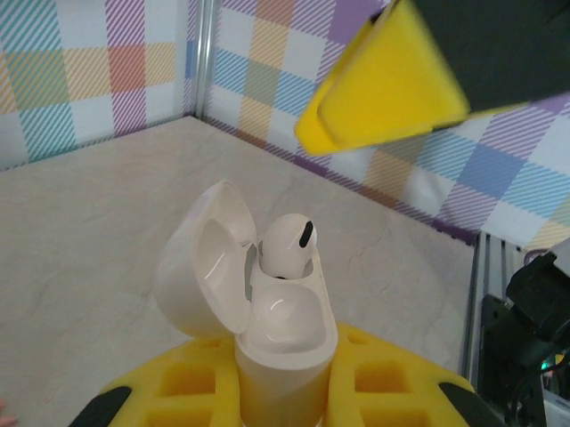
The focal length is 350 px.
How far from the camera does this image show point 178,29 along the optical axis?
77.0 centimetres

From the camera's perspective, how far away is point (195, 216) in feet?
0.247

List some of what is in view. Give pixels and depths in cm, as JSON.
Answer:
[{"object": "white charging case", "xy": [280, 329], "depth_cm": 7.3}]

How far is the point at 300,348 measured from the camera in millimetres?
68

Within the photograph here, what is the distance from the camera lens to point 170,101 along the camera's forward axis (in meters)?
0.844

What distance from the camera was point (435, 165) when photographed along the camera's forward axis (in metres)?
0.715

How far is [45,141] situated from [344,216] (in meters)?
0.548

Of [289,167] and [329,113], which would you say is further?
[289,167]

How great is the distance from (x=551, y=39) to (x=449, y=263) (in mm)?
574

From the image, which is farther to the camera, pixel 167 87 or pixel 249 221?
pixel 167 87

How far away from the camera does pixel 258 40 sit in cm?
78.6

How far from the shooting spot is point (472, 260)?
631mm

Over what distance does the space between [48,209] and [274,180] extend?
38.9cm

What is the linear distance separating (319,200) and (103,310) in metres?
0.423

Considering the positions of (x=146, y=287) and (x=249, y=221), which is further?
(x=146, y=287)

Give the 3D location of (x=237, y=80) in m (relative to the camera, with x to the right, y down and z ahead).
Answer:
(-0.104, -0.329, 0.854)

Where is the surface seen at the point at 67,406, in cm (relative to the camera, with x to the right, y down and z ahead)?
(-18.7, 16.9, 30.4)

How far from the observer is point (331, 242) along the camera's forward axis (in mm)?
580
